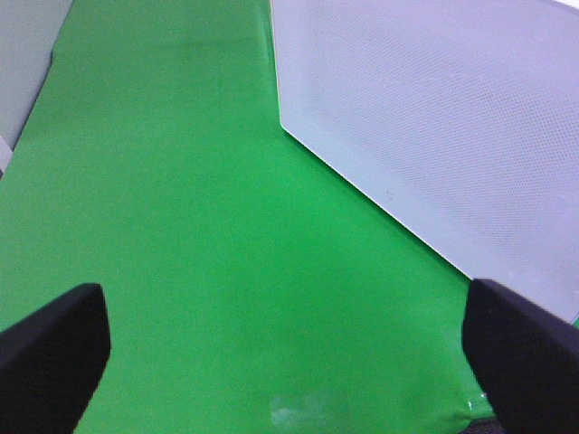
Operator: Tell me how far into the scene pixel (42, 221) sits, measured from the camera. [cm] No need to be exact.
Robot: 50 centimeters
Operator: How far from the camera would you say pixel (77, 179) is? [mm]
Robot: 539 millimeters
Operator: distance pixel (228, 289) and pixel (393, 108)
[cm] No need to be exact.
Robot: 22 centimeters
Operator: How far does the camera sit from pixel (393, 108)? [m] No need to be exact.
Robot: 0.38 meters
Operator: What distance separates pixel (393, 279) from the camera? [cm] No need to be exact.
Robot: 42 centimeters
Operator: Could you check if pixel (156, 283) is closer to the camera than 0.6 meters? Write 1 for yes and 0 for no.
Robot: 1
